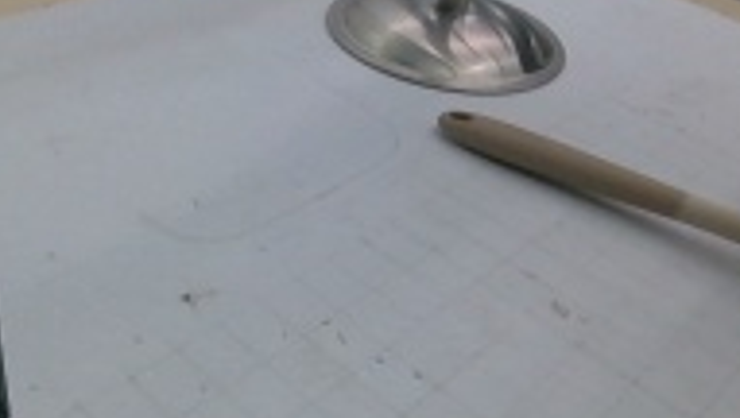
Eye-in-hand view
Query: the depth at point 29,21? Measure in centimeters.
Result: About 46.9 cm.
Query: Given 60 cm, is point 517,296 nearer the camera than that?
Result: Yes
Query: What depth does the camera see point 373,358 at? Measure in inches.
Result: Point 373,358 sits about 12.0 in away.
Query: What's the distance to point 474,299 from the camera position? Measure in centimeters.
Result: I'd say 33.9 cm.
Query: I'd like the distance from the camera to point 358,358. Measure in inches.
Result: Point 358,358 sits about 11.9 in away.
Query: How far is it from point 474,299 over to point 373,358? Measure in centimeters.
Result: Roughly 5.6 cm.
